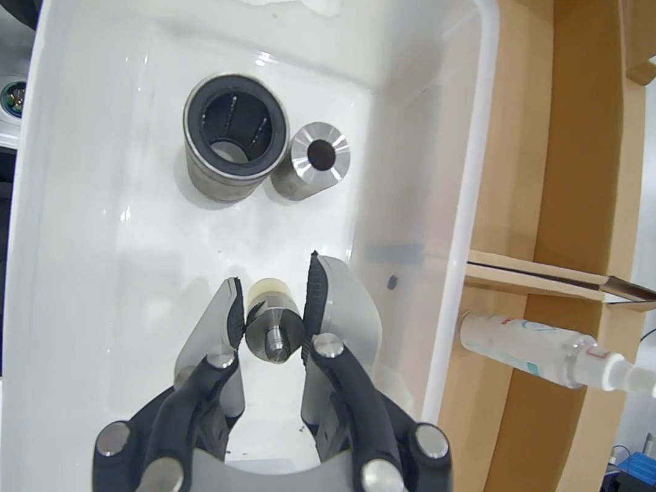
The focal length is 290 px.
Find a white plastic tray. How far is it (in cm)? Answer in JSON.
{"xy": [120, 254], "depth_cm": 19.4}
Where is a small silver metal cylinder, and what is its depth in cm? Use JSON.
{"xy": [316, 162], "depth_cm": 17.8}
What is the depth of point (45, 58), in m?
0.094
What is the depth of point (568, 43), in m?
0.267
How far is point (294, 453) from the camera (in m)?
0.241
